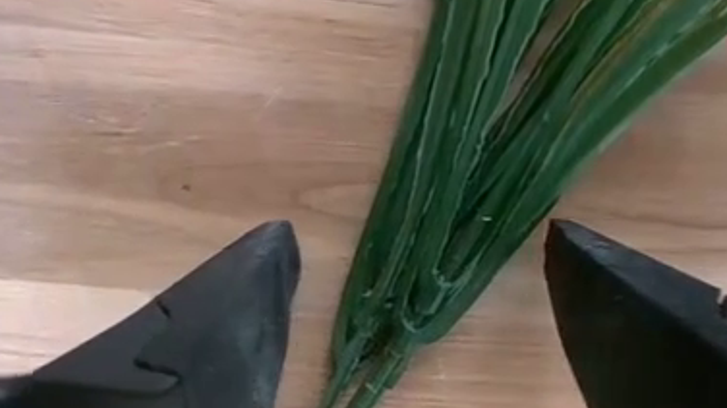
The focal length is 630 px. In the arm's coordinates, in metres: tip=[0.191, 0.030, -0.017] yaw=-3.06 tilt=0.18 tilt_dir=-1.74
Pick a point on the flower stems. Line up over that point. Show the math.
Flower stems: pixel (515, 153)
Where the gripper would land: (430, 240)
Error right in the picture ≈ 0.011 m
Error up in the picture ≈ 0.018 m
Picture right, in the arm's axes = (cos(yaw), sin(yaw)) = (cos(-3.06), sin(-3.06)) = (-0.997, -0.082)
Picture up, in the arm's axes = (-sin(yaw), cos(yaw)) = (0.082, -0.997)
Move = error right × picture right + error up × picture up = 0.011 × (-0.997, -0.082) + 0.018 × (0.082, -0.997) = (-0.009, -0.019) m
Target = tip + move = (0.191, 0.030) + (-0.009, -0.019) = (0.182, 0.011) m
Distance to move = √((-0.009)² + (-0.019)²) = 0.021 m
Lined up already (within 0.02 m)? 0.021 ≥ 0.02, so no
